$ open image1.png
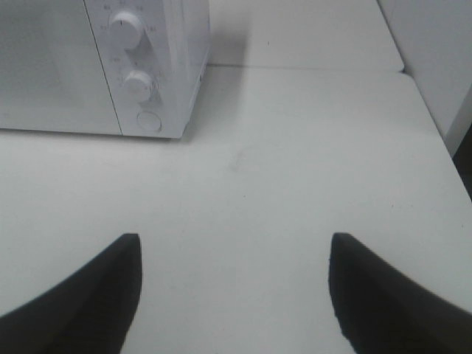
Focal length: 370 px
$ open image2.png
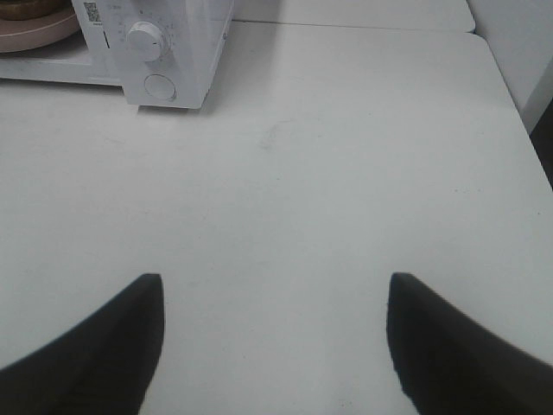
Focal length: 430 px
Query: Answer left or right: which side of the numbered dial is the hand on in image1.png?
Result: right
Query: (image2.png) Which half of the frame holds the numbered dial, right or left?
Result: left
